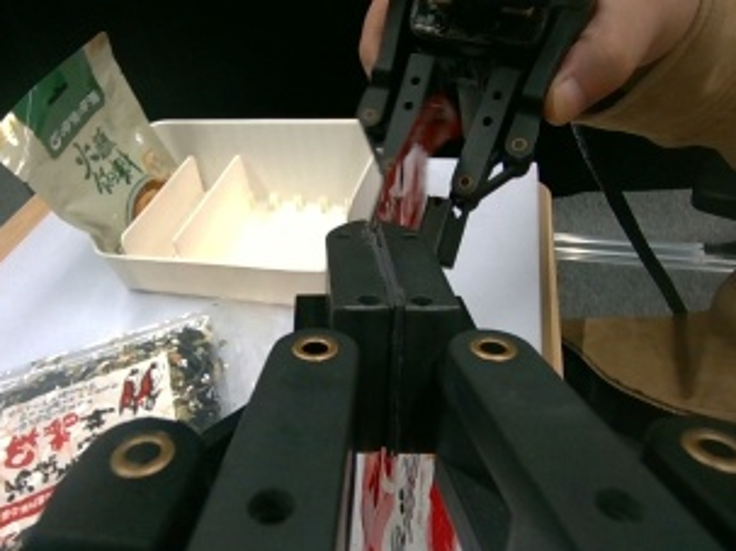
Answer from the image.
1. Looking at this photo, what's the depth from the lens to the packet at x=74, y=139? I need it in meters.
About 0.403 m.
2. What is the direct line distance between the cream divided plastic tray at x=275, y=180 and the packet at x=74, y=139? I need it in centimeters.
About 17.2 cm.
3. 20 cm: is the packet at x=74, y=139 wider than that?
No.
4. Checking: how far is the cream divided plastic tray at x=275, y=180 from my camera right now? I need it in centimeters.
About 49.4 cm.
